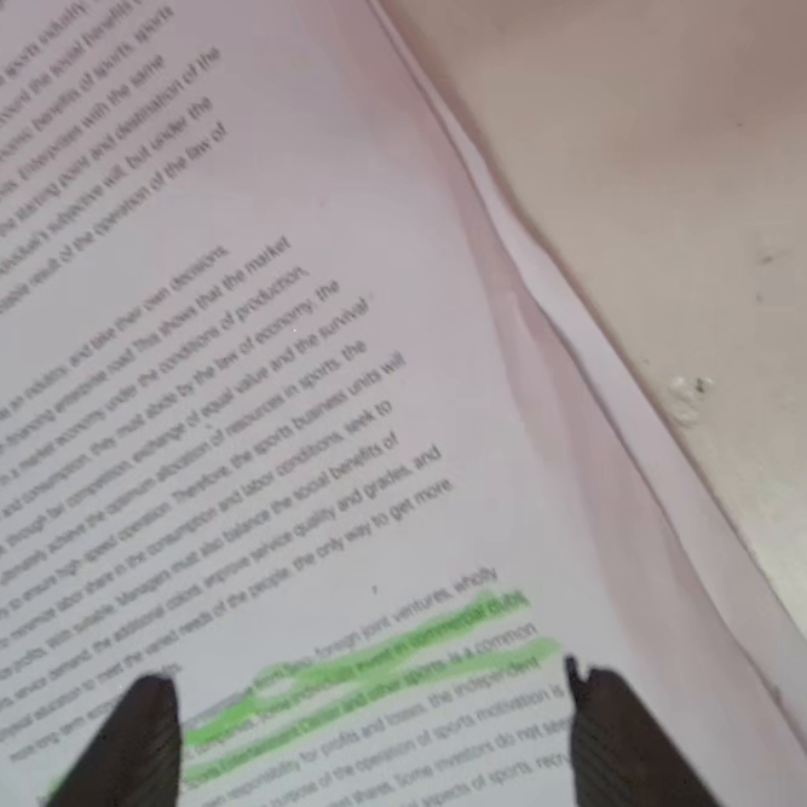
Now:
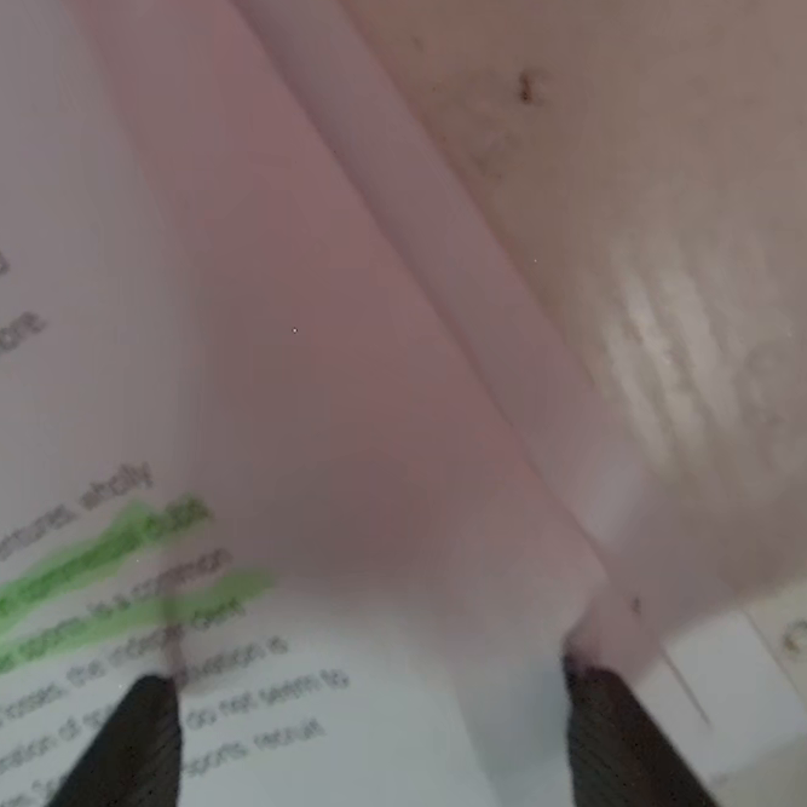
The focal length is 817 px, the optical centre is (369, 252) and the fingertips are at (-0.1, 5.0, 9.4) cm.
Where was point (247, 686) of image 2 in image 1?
[536, 719]
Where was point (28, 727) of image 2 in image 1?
[399, 733]
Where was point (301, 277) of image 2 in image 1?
[587, 472]
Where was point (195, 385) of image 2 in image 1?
[526, 525]
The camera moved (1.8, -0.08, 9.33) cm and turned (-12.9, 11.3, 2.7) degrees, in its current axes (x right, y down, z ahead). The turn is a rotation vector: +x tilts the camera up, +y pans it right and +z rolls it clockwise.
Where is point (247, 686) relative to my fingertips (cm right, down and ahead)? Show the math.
Match in image 1: (536, 719)
Lens distortion: small, but non-square pixels can throw off triangulation
Depth by eye ≈ 10.6 cm
Right of the camera ≈ -1.6 cm
Down from the camera ≈ 5.3 cm
Offset = (right, down, depth) - fingertips = (-1.6, 5.3, 10.6) - (-0.1, 5.0, 9.4) = (-1.5, 0.3, 1.2) cm
Between the fingers? maybe
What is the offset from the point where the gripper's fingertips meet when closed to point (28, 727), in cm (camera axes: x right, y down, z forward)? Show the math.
Match in image 1: (399, 733)
Lens distortion: small
With the camera's turn undone = (399, 733) rotated by (12.9, -11.3, -2.7) degrees = (258, 516)
Shift in x = 258 - 28 = 230 px
Pixels from centre = 258 - 369 = -111 px
Depth = (focal length * move right - pixels from centre * move ahead) / shift = (817 * 1.8 - (-111) * 9.33) / 230 = (1470.6 - (-1035.63)) / 230 = 2506.23 / 230 = 10.9 cm
Right of the camera ≈ -4.5 cm
Down from the camera ≈ 6.0 cm
Offset = (right, down, depth) - fingertips = (-4.5, 6.0, 10.9) - (-0.1, 5.0, 9.4) = (-4.4, 1.0, 1.5) cm
Between the fingers? maybe
